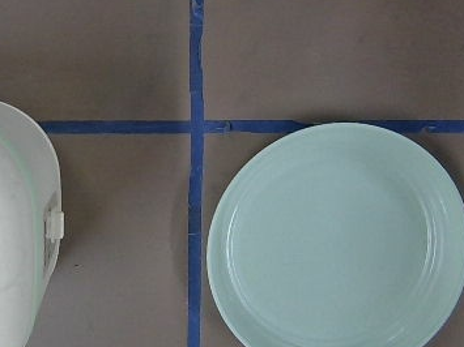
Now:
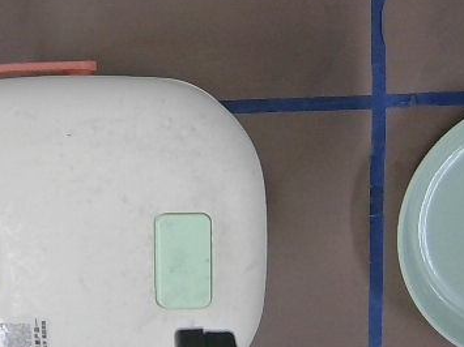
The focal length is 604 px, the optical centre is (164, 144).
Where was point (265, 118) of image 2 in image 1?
[90, 139]
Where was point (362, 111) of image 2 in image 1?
[182, 135]
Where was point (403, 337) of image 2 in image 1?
out of view
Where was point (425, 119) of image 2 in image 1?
[239, 144]
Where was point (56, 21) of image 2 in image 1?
out of view
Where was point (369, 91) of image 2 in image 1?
[188, 117]
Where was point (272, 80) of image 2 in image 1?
[97, 103]
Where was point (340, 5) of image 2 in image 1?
[161, 35]
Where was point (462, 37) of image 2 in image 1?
[272, 69]
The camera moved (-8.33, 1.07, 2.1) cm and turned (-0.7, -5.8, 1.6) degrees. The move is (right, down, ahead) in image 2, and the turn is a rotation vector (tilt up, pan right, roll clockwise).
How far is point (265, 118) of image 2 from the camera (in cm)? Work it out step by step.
Same point in image 1: (90, 139)
Lens distortion: small
Without the rotation = (90, 139) rotated by (0.7, 5.8, -1.6) degrees = (151, 133)
Parallax in x = 151 - 265 = -114 px
Pixels from centre = 151 - 164 = -13 px
Depth = (focal length * move right - pixels from centre * move ahead) / parallax = (604 * (-8.33) - (-13) * 2.1) / (-114) = (-5031.32 - (-27.3)) / (-114) = -5004.02 / (-114) = 43.9 cm
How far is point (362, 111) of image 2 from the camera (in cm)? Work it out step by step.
Same point in image 1: (182, 135)
Lens distortion: small
Without the rotation = (182, 135) rotated by (0.7, 5.8, -1.6) degrees = (243, 126)
Parallax in x = 243 - 362 = -119 px
Pixels from centre = 243 - 164 = 79 px
Depth = (focal length * move right - pixels from centre * move ahead) / parallax = (604 * (-8.33) - 79 * 2.1) / (-119) = (-5031.32 - 165.9) / (-119) = -5197.22 / (-119) = 43.7 cm
